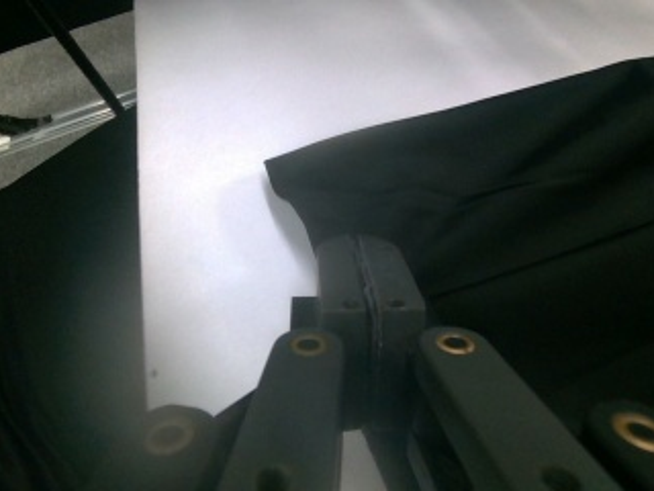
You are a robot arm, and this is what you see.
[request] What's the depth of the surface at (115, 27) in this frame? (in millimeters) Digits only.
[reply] 1410
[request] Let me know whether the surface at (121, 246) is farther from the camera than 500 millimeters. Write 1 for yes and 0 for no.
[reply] 0
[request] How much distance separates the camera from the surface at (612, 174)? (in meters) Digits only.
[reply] 0.141
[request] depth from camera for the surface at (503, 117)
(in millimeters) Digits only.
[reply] 147
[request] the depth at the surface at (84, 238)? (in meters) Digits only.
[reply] 0.234
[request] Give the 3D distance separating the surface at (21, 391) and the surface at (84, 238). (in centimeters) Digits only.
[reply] 8.0
